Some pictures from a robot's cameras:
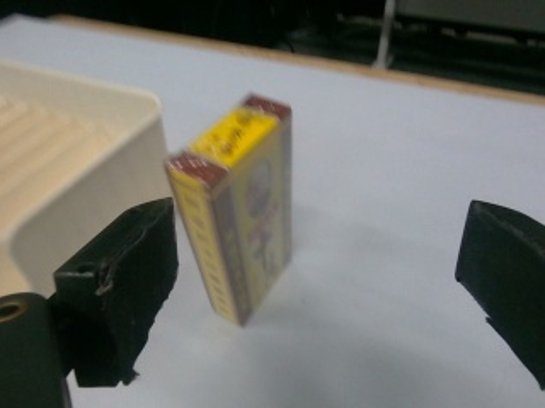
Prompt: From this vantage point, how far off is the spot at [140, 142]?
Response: About 21.6 cm

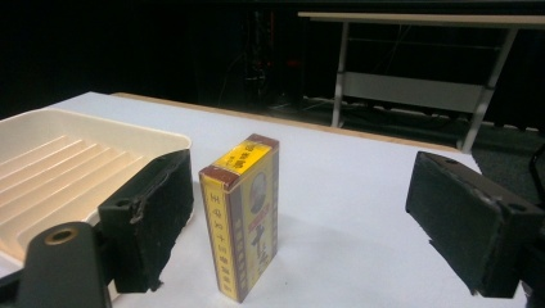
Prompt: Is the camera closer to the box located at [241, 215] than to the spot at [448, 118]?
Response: Yes

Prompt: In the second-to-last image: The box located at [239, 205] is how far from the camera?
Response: About 15.8 cm

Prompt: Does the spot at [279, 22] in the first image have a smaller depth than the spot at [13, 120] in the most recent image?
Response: No

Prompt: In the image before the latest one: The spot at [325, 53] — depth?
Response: About 186.2 cm

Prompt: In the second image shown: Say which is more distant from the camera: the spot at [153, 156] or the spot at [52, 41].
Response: The spot at [52, 41]

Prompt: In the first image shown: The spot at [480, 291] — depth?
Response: About 8.9 cm

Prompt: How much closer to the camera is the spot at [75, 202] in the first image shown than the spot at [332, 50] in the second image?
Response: 163.6 cm

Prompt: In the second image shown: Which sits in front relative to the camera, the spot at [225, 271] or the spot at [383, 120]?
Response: The spot at [225, 271]

